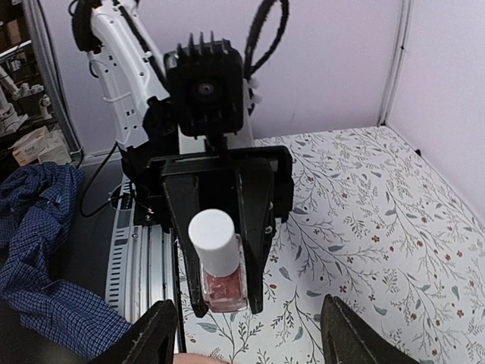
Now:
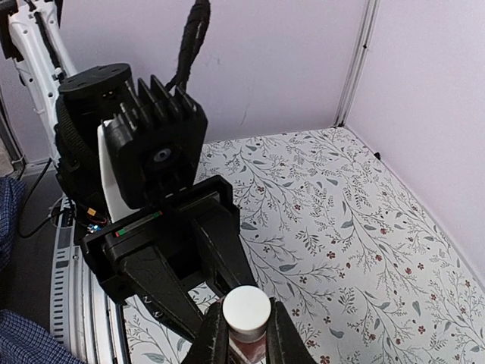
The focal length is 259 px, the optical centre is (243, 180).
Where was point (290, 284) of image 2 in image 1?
[338, 263]
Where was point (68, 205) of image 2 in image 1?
[128, 191]
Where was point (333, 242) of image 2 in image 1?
[377, 227]
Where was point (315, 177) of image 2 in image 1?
[360, 169]
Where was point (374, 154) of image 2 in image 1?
[415, 151]
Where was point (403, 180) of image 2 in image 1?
[443, 175]
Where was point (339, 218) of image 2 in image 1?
[382, 206]
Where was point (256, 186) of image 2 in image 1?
[306, 176]
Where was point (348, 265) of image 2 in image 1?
[391, 248]
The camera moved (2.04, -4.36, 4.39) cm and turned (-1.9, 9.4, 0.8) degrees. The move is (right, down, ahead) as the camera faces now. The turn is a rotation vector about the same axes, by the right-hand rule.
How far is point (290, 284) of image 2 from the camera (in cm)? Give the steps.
Match in image 1: (338, 263)
Lens distortion: too large to triangulate
Depth ≈ 40.8 cm
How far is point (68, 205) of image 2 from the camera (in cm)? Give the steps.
Match in image 1: (128, 191)
Lens distortion: too large to triangulate
Depth ≈ 47.7 cm
